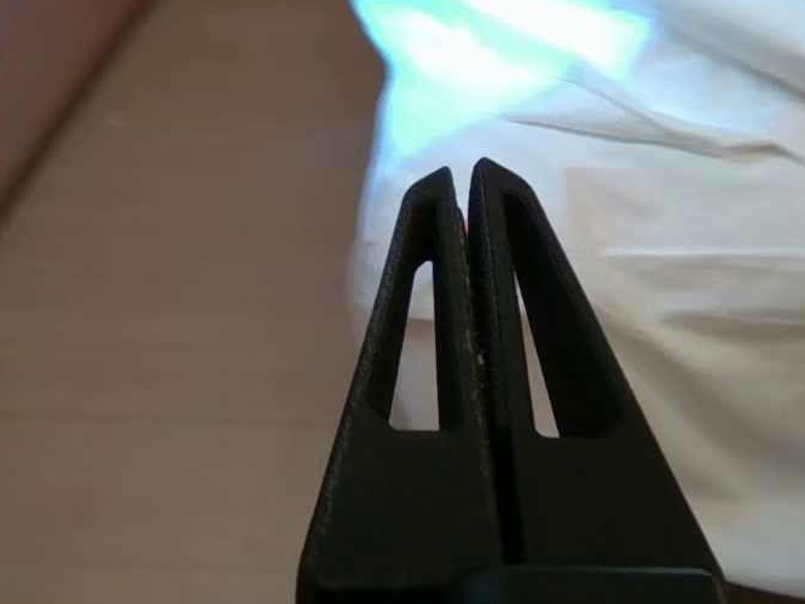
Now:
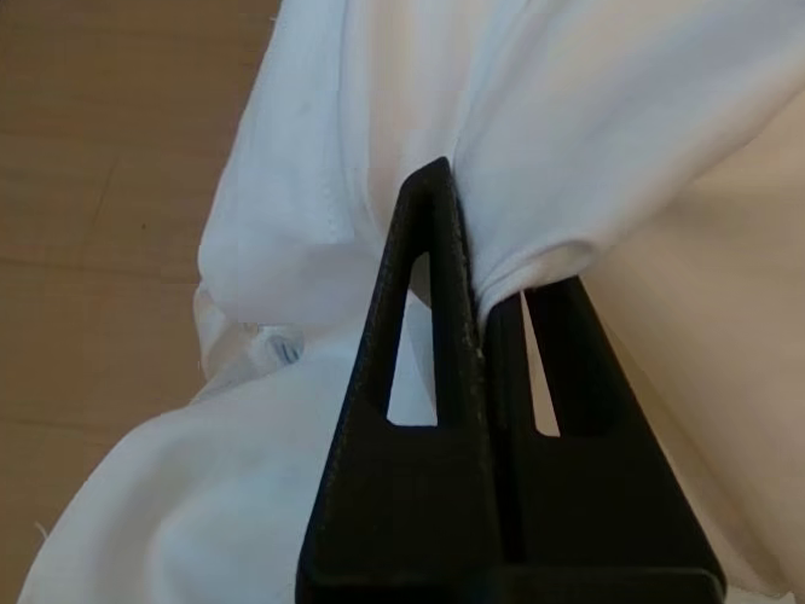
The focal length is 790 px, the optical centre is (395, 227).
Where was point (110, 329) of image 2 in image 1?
[105, 470]
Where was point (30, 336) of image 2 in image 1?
[24, 482]
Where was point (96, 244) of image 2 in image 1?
[93, 397]
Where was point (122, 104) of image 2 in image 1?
[121, 281]
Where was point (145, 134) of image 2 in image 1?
[142, 304]
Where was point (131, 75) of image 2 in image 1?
[130, 258]
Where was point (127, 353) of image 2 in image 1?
[121, 491]
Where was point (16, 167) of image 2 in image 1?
[19, 336]
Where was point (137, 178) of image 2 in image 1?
[134, 339]
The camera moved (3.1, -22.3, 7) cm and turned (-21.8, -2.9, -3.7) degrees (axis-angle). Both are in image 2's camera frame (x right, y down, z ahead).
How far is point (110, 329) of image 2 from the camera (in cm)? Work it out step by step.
In image 1: (105, 470)
Lens distortion: small
Corrected for the turn = (105, 470) rotated by (21.8, 2.9, 3.7) degrees = (155, 144)
Disparity in y = 144 - 329 = -185 px
Pixels from centre = 144 - 227 = -83 px
Depth = (focal length * move down - pixels from centre * move ahead) / disparity = (790 * (-22.3) - (-83) * 7) / (-185) = (-17617 - (-581)) / (-185) = -17036 / (-185) = 92.1 cm
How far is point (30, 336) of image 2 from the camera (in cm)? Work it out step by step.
In image 1: (24, 482)
Lens distortion: small
Corrected for the turn = (24, 482) rotated by (21.8, 2.9, 3.7) degrees = (81, 150)
Disparity in y = 150 - 336 = -186 px
Pixels from centre = 150 - 227 = -77 px
Depth = (focal length * move down - pixels from centre * move ahead) / disparity = (790 * (-22.3) - (-77) * 7) / (-186) = (-17617 - (-539)) / (-186) = -17078 / (-186) = 91.8 cm
